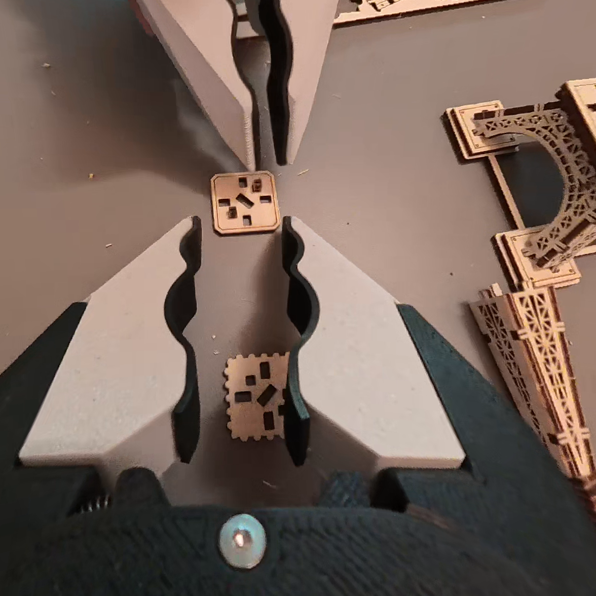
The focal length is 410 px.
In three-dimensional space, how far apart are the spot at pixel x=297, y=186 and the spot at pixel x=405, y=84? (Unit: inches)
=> 2.9
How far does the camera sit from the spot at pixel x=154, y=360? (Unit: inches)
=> 3.0
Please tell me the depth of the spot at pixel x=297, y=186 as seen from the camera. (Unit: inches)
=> 6.5
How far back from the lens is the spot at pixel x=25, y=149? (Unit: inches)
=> 5.7
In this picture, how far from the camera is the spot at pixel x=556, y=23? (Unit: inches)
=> 8.2
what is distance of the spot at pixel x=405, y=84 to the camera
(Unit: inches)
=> 7.3
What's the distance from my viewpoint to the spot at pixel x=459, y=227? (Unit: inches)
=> 6.9
